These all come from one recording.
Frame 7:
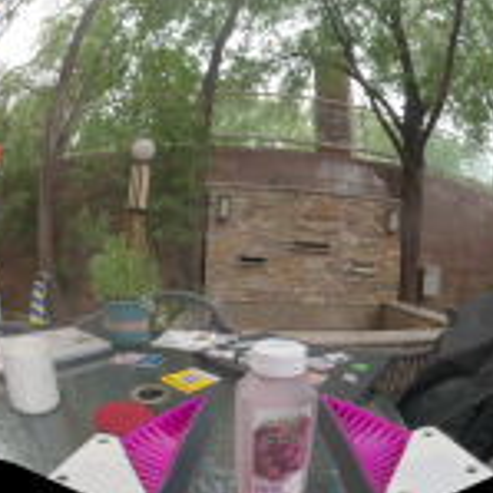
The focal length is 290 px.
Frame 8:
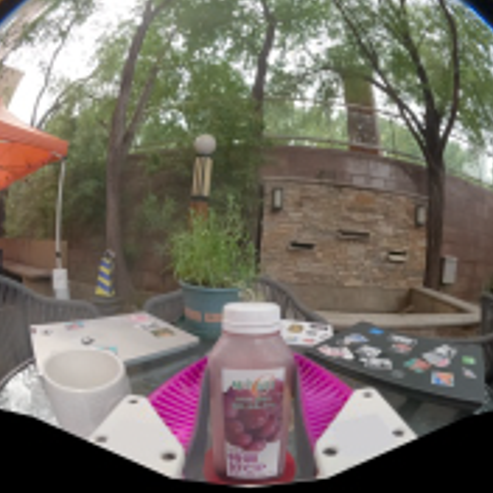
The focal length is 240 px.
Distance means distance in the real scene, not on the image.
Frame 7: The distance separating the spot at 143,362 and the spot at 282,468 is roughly 1.5 ft.
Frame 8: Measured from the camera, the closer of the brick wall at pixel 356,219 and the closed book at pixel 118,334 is the closed book.
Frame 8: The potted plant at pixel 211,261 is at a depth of 1.7 ft.
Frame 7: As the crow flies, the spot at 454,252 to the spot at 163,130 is 13.9 ft.
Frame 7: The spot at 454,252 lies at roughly 11.4 ft from the camera.
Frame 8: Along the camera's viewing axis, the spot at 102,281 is 8.7 ft out.
